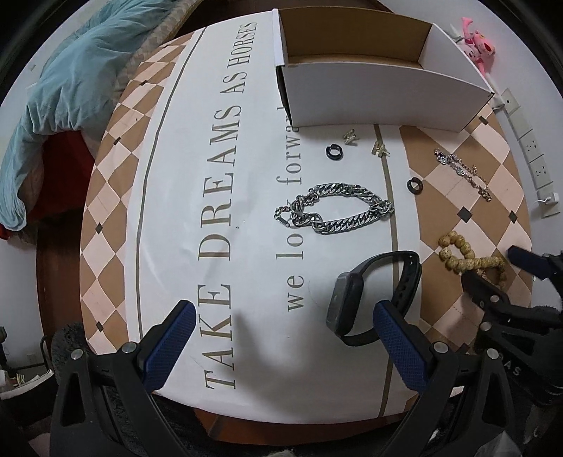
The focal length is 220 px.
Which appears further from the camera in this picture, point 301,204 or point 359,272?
point 301,204

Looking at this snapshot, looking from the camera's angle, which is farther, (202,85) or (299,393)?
(202,85)

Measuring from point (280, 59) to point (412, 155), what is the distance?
0.13 meters

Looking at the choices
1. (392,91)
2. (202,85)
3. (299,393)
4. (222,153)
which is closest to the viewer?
(392,91)

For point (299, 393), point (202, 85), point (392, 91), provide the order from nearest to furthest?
point (392, 91) < point (299, 393) < point (202, 85)

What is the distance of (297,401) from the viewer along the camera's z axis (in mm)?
138

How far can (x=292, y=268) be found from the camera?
6.07 inches

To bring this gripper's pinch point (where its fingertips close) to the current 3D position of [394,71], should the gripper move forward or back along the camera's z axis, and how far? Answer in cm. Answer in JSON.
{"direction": "back", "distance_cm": 3.5}

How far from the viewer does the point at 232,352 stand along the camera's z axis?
0.495ft

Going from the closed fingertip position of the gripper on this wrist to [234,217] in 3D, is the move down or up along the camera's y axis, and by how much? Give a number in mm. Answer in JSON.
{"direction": "up", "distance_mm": 52}

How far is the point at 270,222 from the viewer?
0.16 meters

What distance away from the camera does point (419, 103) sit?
12.3cm

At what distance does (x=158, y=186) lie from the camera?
0.597 feet

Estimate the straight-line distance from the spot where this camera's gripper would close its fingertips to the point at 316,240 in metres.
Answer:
0.05

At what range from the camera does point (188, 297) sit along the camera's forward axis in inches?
6.37

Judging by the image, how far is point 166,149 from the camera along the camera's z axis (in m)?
0.19

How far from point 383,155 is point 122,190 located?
10.51 inches

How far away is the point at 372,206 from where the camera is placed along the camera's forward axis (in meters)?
0.15

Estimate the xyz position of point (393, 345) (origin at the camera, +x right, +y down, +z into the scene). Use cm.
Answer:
(5.3, 5.1, 8.4)

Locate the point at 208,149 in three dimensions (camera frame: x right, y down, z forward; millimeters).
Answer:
(-69, -83, 179)

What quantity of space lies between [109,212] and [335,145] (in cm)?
25.0

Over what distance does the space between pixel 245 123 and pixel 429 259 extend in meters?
0.20

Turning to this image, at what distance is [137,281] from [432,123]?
0.32 meters

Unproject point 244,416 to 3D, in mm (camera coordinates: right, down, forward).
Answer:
(-35, 158, 142)

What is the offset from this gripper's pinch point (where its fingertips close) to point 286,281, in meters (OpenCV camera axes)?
(0.002, -0.004, 0.023)

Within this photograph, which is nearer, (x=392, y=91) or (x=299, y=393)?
(x=392, y=91)

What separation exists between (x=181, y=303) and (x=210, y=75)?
0.848 feet
